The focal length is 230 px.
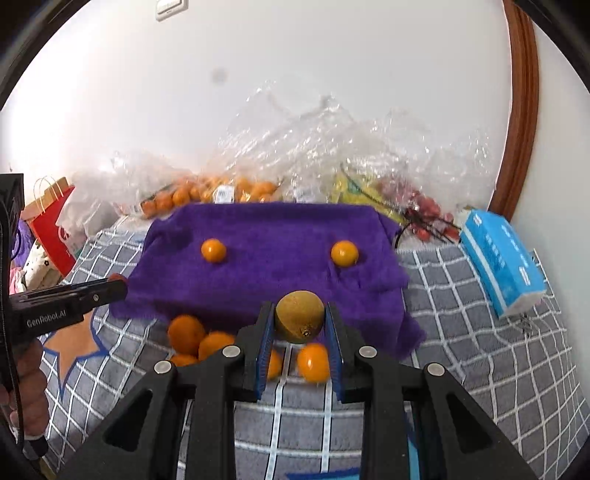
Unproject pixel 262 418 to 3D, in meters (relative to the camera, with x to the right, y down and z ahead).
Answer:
(-0.032, 0.144, 0.156)

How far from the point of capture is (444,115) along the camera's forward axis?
1.106 ft

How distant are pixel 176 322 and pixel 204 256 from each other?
118mm

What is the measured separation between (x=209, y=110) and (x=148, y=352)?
459 millimetres

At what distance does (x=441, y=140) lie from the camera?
36.9 cm

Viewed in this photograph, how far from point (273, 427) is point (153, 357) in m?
0.149

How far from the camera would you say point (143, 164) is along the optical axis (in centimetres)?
32.5

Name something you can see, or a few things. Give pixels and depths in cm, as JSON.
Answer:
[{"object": "brownish-yellow round fruit", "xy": [299, 320], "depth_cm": 10.6}]

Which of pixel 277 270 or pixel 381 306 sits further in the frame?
pixel 277 270

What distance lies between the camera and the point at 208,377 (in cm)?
6.0

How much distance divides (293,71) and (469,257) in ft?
1.453

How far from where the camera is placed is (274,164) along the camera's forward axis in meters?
0.399

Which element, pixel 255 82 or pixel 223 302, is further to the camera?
pixel 255 82

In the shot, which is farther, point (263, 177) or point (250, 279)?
point (263, 177)

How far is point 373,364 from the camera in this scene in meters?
0.068

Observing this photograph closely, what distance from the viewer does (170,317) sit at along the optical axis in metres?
0.217

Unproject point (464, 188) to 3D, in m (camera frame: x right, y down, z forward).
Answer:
(0.341, -0.131, 0.367)

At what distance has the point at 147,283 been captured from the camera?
24.7cm
